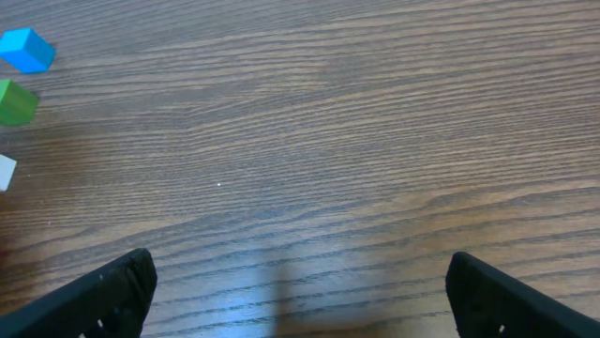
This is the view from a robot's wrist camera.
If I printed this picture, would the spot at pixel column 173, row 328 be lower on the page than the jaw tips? yes
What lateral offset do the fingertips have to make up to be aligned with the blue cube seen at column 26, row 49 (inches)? left: 9.8
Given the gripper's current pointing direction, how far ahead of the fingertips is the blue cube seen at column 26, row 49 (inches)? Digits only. 8.5
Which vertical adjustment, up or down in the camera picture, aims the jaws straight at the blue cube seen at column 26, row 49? up
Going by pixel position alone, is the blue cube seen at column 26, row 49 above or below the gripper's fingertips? above
